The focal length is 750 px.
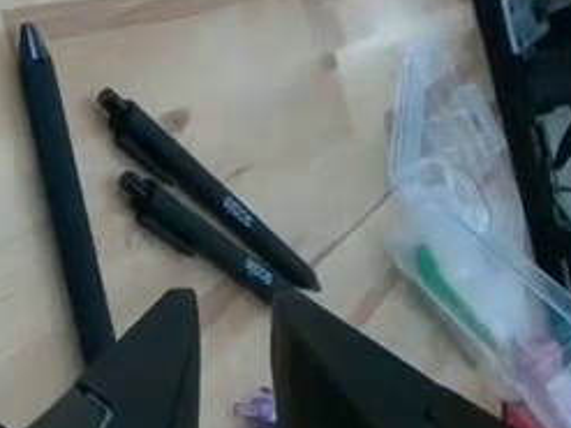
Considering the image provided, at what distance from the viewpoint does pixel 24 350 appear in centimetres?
19.4

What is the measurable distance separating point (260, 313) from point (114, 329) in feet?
0.276

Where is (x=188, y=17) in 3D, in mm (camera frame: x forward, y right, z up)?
(284, -38, 76)

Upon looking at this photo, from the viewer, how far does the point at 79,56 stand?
0.229m

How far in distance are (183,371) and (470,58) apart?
59.9cm

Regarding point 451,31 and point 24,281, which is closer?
point 24,281

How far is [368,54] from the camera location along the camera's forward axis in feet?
1.434

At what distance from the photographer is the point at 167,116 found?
10.38 inches

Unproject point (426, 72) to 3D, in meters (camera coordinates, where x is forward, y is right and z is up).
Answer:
(0.526, 0.093, 0.096)

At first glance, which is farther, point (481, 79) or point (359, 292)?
point (481, 79)

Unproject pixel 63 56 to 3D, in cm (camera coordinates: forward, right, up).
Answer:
(22.2, -6.8, 4.8)

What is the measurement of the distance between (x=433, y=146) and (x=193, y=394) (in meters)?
0.443

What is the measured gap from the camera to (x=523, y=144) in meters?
0.739

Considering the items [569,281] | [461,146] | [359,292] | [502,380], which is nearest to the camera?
[359,292]

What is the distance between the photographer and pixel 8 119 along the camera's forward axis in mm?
199

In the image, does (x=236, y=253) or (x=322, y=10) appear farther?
(x=322, y=10)

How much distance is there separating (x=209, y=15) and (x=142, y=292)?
0.121m

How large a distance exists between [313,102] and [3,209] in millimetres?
200

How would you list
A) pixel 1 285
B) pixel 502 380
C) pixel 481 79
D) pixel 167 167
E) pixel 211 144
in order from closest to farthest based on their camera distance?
pixel 1 285, pixel 167 167, pixel 211 144, pixel 502 380, pixel 481 79

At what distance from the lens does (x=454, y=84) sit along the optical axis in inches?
22.93

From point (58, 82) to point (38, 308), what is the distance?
6.9 cm

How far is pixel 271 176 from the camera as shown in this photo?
12.67 inches

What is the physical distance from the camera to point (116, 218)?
9.17 inches
